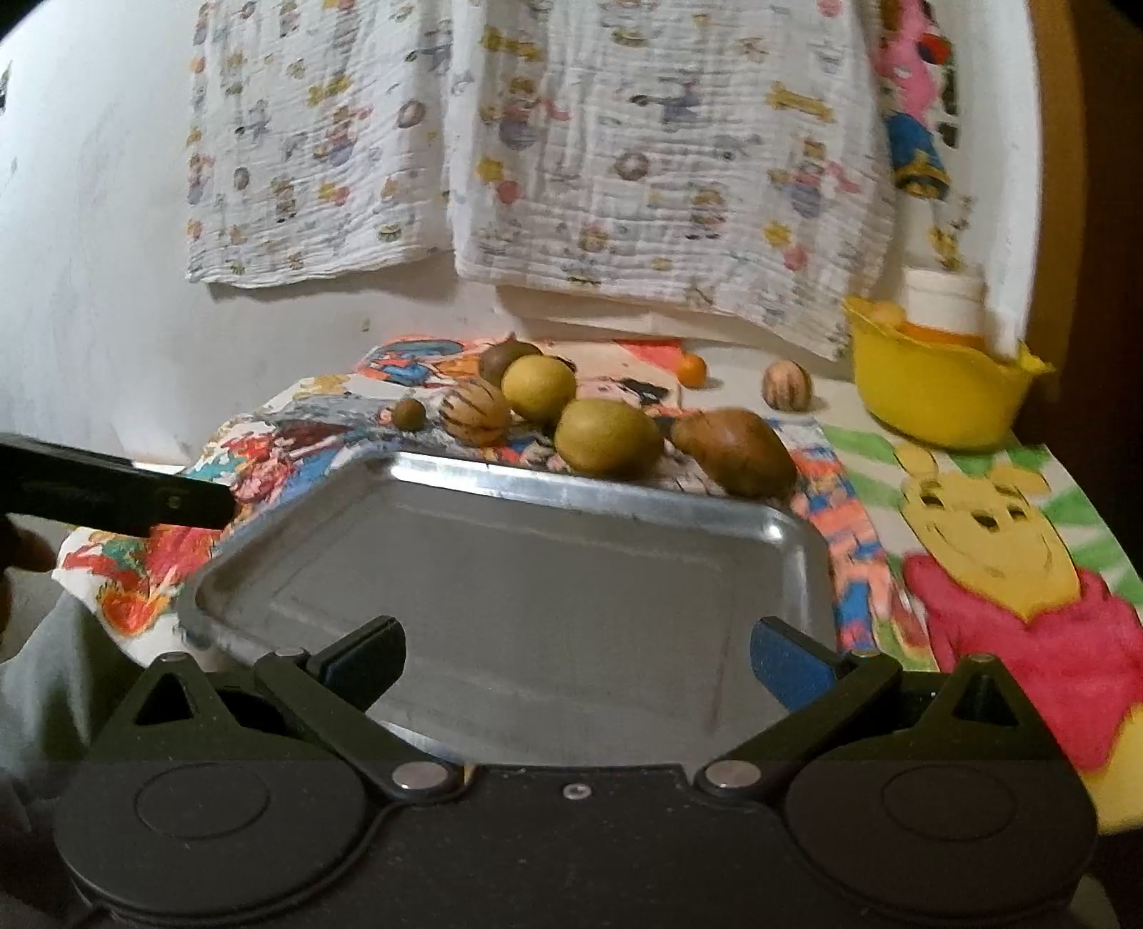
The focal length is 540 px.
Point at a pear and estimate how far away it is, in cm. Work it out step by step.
Position in the image: (607, 436)
Edges: (554, 433), (663, 445)
Apparent size = sqrt((663 - 554)**2 + (445 - 433)**2) = 110 px
Actual size ~ 7.1 cm
Distance from the camera = focal length * actual size / apparent size = 540 * 7.1 / 110 = 34.9 cm
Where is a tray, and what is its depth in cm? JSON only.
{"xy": [800, 564], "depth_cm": 25.0}
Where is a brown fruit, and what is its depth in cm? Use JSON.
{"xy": [736, 451], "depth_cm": 32.0}
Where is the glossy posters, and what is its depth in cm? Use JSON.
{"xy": [1000, 543], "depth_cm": 28.0}
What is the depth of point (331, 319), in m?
0.667
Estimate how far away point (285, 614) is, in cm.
23.4
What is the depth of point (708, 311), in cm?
53.3
